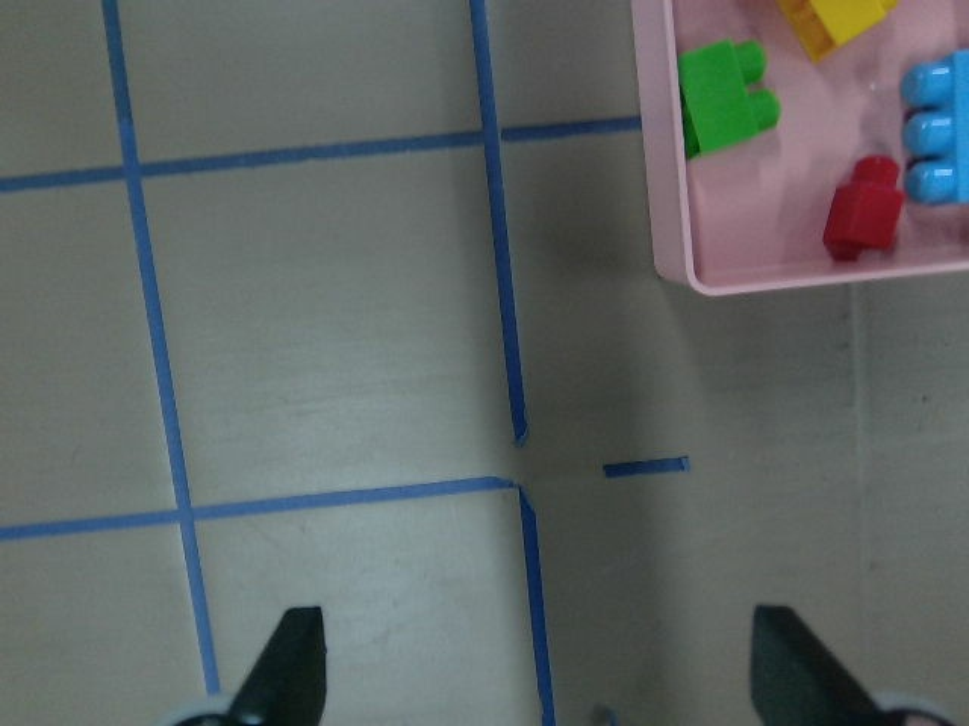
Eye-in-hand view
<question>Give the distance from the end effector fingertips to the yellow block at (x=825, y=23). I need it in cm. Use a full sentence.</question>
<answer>The gap from the gripper tips to the yellow block at (x=825, y=23) is around 42.8 cm.</answer>
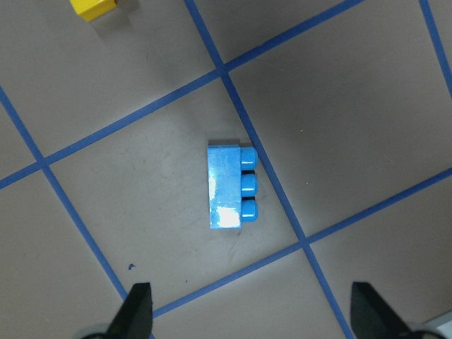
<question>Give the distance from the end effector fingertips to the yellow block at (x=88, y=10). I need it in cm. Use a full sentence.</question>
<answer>The gap from the gripper tips to the yellow block at (x=88, y=10) is around 32.5 cm.</answer>
